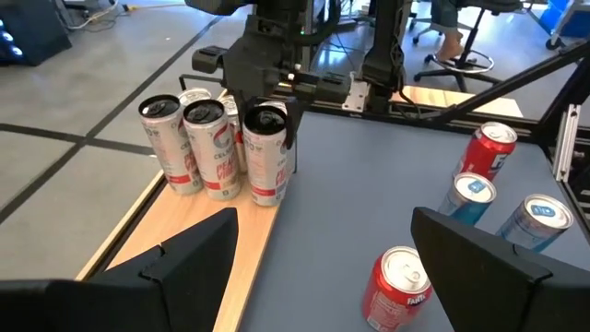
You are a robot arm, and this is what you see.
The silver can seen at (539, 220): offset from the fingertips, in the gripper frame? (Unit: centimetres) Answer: 28.3 cm right / 12.6 cm down / 22.1 cm forward
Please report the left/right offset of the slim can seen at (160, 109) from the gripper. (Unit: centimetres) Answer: 19.5 cm left
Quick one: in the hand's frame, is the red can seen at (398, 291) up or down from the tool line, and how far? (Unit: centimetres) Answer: 17.1 cm down
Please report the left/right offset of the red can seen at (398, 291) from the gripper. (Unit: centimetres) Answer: 9.5 cm right
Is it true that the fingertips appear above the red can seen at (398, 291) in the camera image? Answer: Yes
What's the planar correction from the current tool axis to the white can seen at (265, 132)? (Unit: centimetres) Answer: 5.2 cm left / 2.9 cm down
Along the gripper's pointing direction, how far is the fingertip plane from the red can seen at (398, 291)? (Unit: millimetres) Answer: Approx. 151 mm
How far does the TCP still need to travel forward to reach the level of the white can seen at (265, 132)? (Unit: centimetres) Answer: Approx. 27.1 cm
